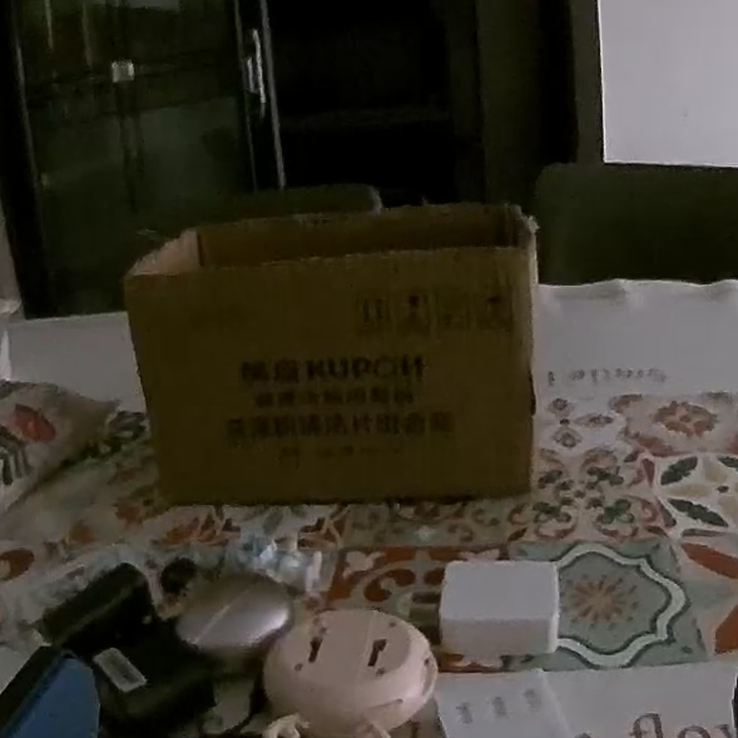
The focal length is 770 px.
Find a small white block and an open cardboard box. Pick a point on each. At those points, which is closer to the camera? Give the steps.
Small white block: at (503, 605), depth ≈ 34.1 cm
Open cardboard box: at (340, 367), depth ≈ 41.8 cm
Comparison: 34.1 < 41.8
Answer: small white block
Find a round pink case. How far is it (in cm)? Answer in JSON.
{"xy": [350, 664], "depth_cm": 29.6}
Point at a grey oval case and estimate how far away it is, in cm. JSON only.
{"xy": [233, 615], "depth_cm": 33.8}
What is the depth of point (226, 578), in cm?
36.6
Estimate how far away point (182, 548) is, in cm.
43.8
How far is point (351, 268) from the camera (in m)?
0.39
